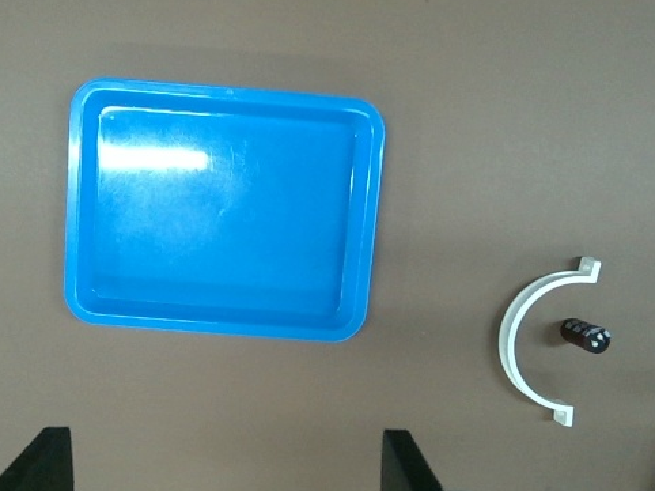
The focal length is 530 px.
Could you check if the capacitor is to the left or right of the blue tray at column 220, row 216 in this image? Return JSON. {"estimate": "right"}
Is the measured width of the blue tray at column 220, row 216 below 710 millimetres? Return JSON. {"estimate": true}
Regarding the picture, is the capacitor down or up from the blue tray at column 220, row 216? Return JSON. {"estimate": "down"}
